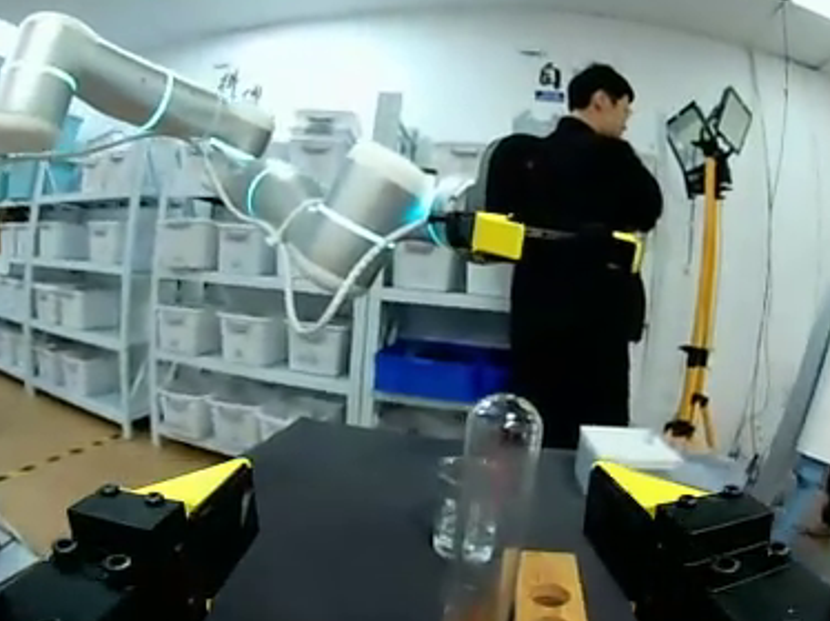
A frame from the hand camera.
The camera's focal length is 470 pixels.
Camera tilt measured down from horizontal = 4 deg
